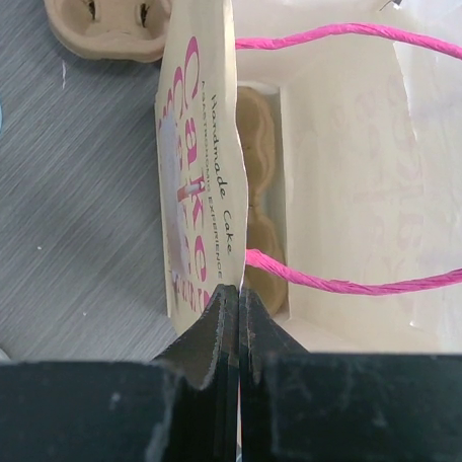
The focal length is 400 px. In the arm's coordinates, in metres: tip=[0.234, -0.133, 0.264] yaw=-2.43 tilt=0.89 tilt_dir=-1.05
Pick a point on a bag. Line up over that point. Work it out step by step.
Bag: pixel (372, 166)
Spot straight below the gripper: (182, 260)
Gap right in the picture ≈ 0.121 m
Gap up in the picture ≈ 0.071 m
Picture right, in the arm's axes = (cos(yaw), sin(yaw)) = (cos(-2.43), sin(-2.43)) = (-0.757, -0.653)
Picture up, in the arm's axes = (-sin(yaw), cos(yaw)) = (0.653, -0.757)
Move = gap right × picture right + gap up × picture up = 0.121 × (-0.757, -0.653) + 0.071 × (0.653, -0.757) = (-0.045, -0.133) m
Target = tip + move = (0.234, -0.133) + (-0.045, -0.133) = (0.189, -0.266) m
Length of the move = √((-0.045)² + (-0.133)²) = 0.140 m
Already lined up (within 0.02 m)? 0.140 ≥ 0.02, so no
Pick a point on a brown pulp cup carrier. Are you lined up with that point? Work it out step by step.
Brown pulp cup carrier: pixel (97, 29)
Spot straight below the gripper: (182, 260)
Gap right in the picture ≈ -0.076 m
Gap up in the picture ≈ 0.206 m
Picture right, in the arm's axes = (cos(yaw), sin(yaw)) = (cos(-2.43), sin(-2.43)) = (-0.757, -0.653)
Picture up, in the arm's axes = (-sin(yaw), cos(yaw)) = (0.653, -0.757)
Move = gap right × picture right + gap up × picture up = -0.076 × (-0.757, -0.653) + 0.206 × (0.653, -0.757) = (0.192, -0.106) m
Target = tip + move = (0.234, -0.133) + (0.192, -0.106) = (0.426, -0.239) m
Length of the move = √(0.192² + (-0.106)²) = 0.219 m
Lined up (within 0.02 m)? 0.219 ≥ 0.02, so no
